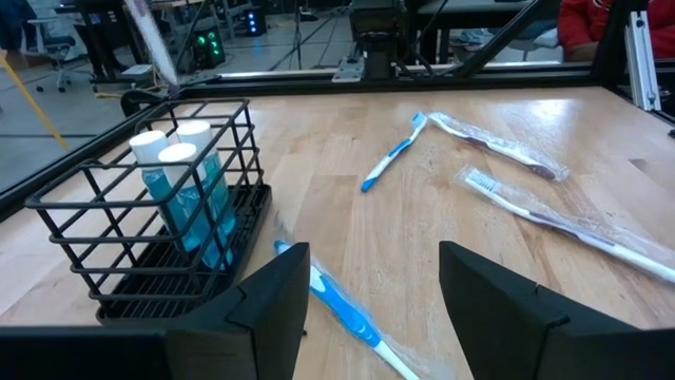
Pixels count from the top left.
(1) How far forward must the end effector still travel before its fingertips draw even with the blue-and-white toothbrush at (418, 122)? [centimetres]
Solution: Approximately 36.6 centimetres.
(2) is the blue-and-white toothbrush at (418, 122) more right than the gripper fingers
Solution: Yes
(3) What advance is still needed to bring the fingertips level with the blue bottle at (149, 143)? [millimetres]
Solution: Around 121 millimetres forward.
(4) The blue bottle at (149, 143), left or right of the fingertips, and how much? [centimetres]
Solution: 13.5 centimetres to the left, roughly.
